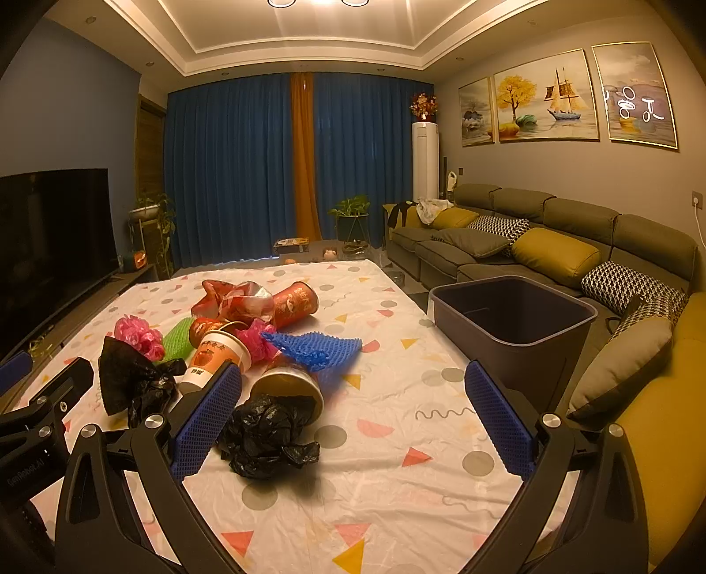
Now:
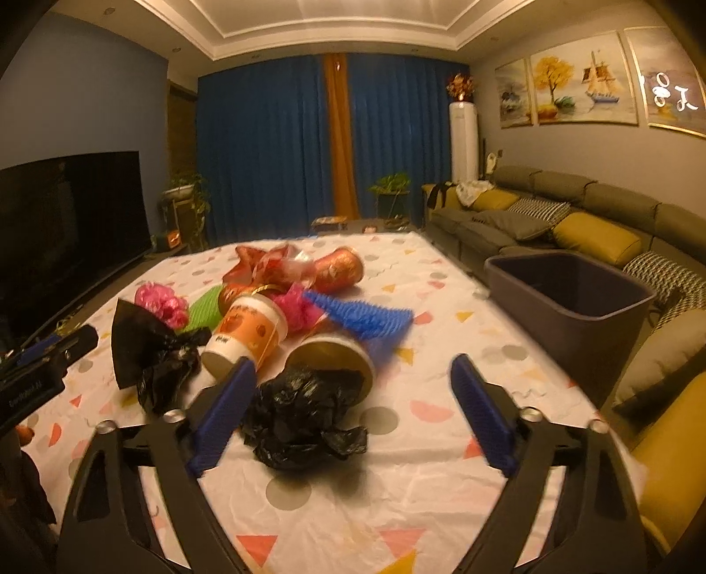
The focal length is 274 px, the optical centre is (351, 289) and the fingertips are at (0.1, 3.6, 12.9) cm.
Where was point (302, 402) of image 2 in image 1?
[265, 423]
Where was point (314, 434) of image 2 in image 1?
[276, 449]
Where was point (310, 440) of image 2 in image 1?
[273, 453]
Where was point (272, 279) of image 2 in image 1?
[236, 315]
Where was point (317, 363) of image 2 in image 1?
[276, 392]
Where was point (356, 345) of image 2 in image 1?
[307, 376]
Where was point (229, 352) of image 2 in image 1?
[203, 382]
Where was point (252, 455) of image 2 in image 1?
[228, 468]
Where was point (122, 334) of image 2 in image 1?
[108, 367]
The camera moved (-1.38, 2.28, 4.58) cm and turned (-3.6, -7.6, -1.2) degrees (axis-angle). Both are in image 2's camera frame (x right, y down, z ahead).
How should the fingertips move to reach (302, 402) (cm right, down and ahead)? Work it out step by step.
In image 1: (265, 423)
Lens distortion: too large to triangulate
Estimated depth ≈ 16.5 cm
Right of the camera ≈ -3.2 cm
Down from the camera ≈ 7.3 cm
Offset = (right, down, depth) - fingertips = (-3.2, 7.3, 16.5) - (0.1, 3.6, 12.9) = (-3.3, 3.7, 3.6) cm
Between the fingers? no
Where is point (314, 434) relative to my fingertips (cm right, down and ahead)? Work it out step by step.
In image 1: (276, 449)
Lens distortion: too large to triangulate
Estimated depth ≈ 16.2 cm
Right of the camera ≈ -2.4 cm
Down from the camera ≈ 9.6 cm
Offset = (right, down, depth) - fingertips = (-2.4, 9.6, 16.2) - (0.1, 3.6, 12.9) = (-2.5, 6.0, 3.3) cm
Between the fingers? no
